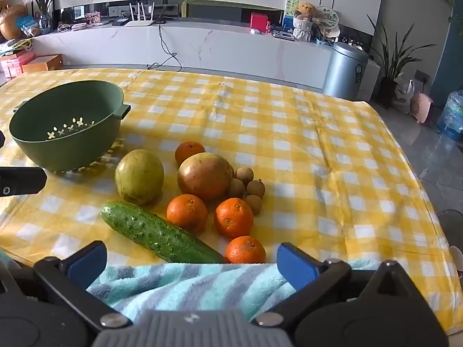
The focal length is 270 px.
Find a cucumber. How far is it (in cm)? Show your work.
Pixel: (146, 229)
Edges: (154, 252), (170, 223)
Size in pixels = sqrt((170 - 154)^2 + (252 - 223)^2) = 33 px
True size: about 3.6 cm
Distance = focal length * true size / size in pixels = 270 * 3.6 / 33 = 29.5 cm
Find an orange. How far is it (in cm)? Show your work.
Pixel: (232, 214)
Edges: (215, 222), (252, 212)
Size in pixels = sqrt((252 - 215)^2 + (222 - 212)^2) = 38 px
True size: about 4.5 cm
Distance = focal length * true size / size in pixels = 270 * 4.5 / 38 = 32.0 cm
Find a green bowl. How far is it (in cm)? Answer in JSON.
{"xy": [97, 108], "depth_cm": 46.6}
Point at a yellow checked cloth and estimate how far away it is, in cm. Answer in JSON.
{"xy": [344, 194], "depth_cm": 36.4}
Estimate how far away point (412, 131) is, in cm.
141.2
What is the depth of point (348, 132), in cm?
50.1
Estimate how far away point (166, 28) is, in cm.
162.1
